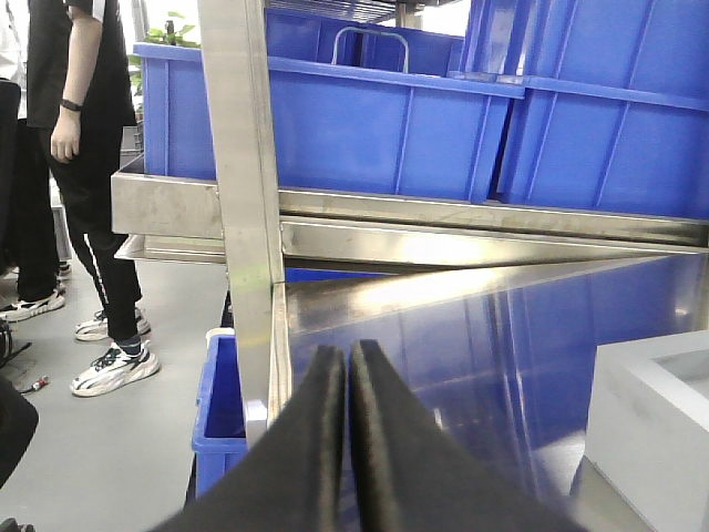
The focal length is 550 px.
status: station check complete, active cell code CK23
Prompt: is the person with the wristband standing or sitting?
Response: standing

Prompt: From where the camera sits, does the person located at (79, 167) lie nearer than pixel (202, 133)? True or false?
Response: false

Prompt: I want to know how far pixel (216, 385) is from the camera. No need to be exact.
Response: roughly 100 cm

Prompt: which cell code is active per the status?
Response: The active cell code is CK23.

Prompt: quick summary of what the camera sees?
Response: A shiny metal workbench with blue plastic bins on a raised shelf, a white box at the right, dark gripper fingers at the bottom, and people in black clothes standing at the left.

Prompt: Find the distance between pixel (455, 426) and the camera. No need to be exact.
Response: roughly 38 cm

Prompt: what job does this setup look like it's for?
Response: It looks like handling or sorting items between bins at a metal workstation, though nothing is being gripped right now.

